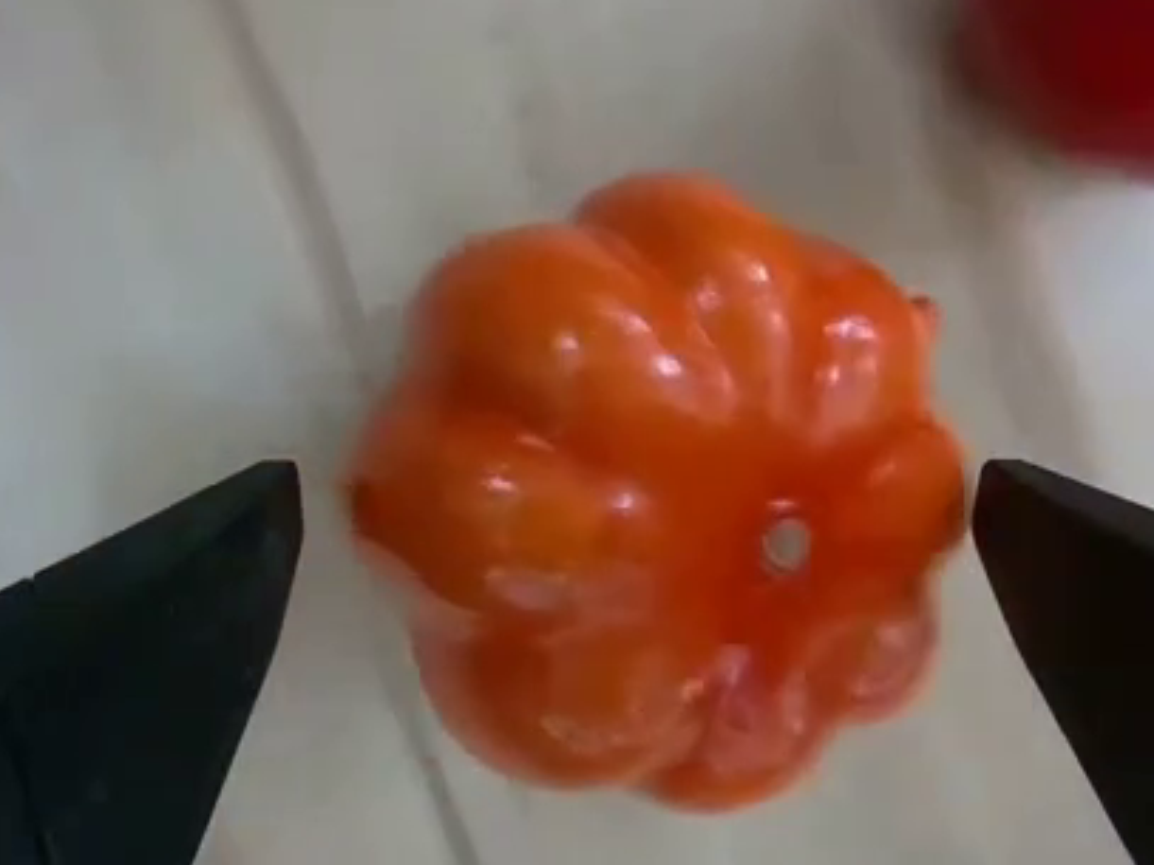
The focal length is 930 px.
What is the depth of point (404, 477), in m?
0.102
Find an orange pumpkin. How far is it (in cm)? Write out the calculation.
Position in the image: (656, 477)
Endpoints: (584, 785), (732, 194)
Apparent span = √((732 − 584)² + (785 − 194)²) = 609 px
Real span ≈ 6.9 cm
Distance from the camera = focal length × real span / apparent span = 930 × 6.9 / 609 = 10.5 cm
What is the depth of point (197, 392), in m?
0.151
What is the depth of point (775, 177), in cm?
16.3
